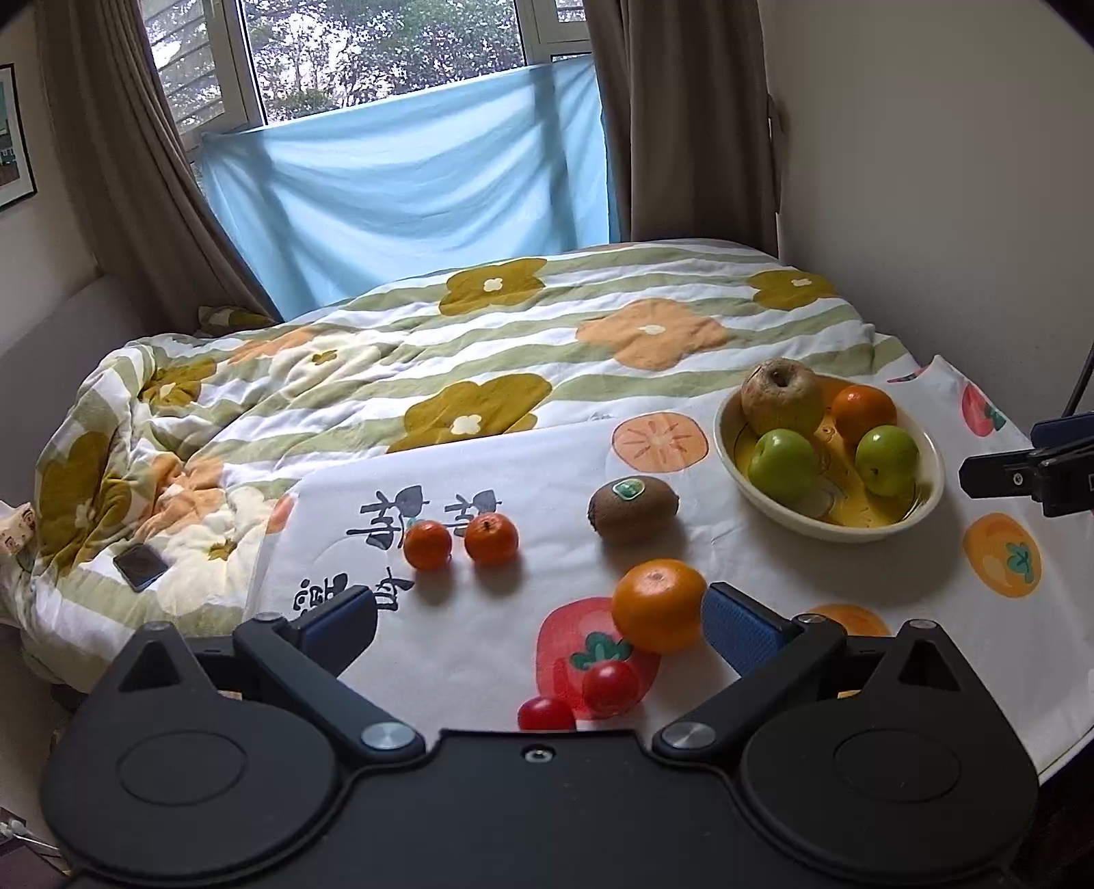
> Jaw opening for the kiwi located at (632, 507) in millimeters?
Around 64 millimeters.
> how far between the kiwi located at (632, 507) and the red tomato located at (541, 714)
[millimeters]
Around 151 millimeters.
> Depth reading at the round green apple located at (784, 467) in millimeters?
Around 329 millimeters.
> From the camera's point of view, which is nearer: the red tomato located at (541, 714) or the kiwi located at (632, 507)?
The red tomato.
